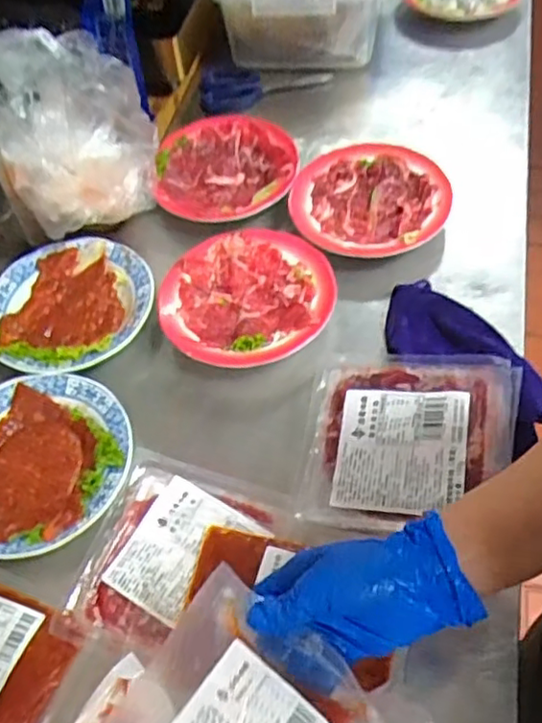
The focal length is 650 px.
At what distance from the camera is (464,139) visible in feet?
2.80

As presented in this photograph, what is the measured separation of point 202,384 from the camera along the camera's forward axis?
607mm

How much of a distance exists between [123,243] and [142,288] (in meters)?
0.06

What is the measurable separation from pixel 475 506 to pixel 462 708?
15.9 cm

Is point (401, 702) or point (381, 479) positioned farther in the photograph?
point (381, 479)

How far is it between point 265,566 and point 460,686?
0.513 feet

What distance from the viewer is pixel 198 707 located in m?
0.35

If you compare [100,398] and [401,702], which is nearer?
[401,702]

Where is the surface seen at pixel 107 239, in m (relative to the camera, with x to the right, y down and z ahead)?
(-0.165, -0.123, 0.666)

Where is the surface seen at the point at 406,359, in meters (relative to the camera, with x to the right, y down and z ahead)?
(0.112, -0.001, 0.544)

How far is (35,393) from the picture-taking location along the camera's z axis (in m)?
0.59

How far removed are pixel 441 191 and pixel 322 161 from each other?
5.35 inches

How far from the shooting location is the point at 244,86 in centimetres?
85.3

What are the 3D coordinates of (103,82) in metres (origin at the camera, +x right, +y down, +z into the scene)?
(-0.144, -0.240, 0.571)

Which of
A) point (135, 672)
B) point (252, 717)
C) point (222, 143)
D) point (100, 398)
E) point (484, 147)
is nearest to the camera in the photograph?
point (252, 717)

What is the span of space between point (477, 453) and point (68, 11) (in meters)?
0.61

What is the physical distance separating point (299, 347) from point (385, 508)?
0.17 m

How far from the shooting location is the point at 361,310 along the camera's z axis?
24.85 inches

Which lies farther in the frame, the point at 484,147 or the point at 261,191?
the point at 484,147

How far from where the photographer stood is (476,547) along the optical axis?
363mm

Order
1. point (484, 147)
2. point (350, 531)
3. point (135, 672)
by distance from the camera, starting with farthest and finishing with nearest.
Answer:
point (484, 147) > point (350, 531) > point (135, 672)

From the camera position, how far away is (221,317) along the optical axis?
62.4 cm

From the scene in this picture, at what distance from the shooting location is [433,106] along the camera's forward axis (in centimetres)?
80.6
